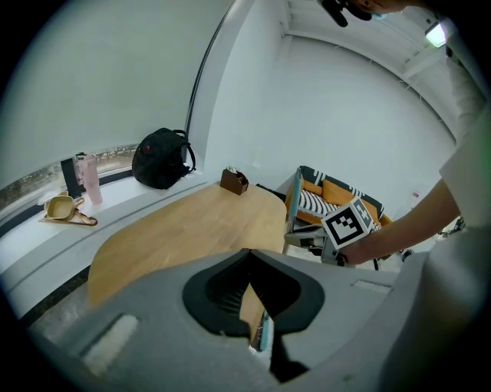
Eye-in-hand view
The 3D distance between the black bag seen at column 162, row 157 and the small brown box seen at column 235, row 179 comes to 43 cm.
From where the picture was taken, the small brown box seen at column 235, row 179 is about 68 cm away.
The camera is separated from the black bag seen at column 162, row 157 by 53 cm.
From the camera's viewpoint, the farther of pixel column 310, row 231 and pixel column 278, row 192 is pixel column 278, row 192.
